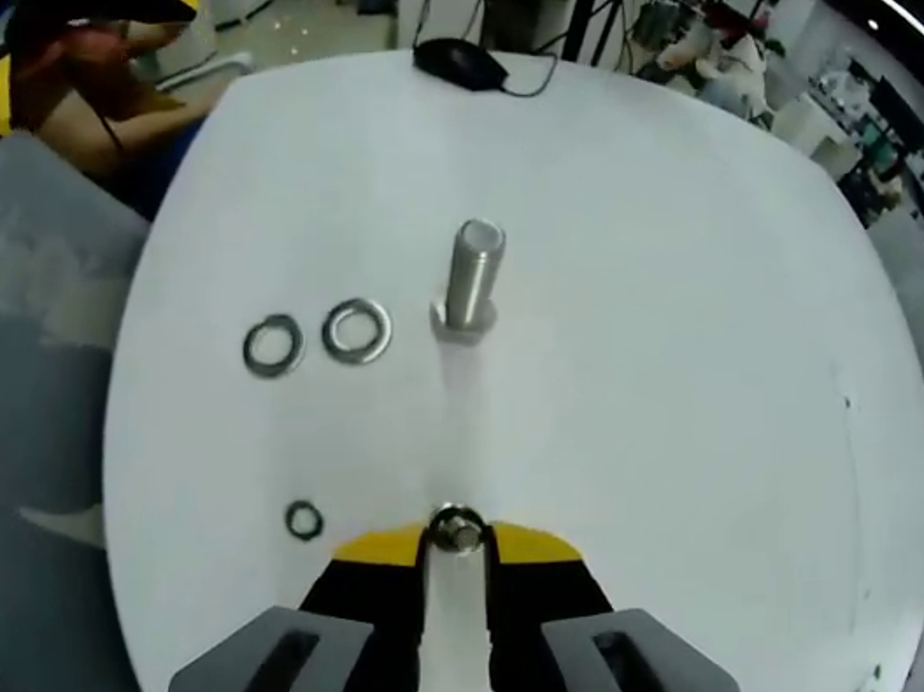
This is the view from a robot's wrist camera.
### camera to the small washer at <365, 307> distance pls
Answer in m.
Roughly 0.191 metres.

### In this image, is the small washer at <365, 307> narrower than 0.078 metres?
Yes.

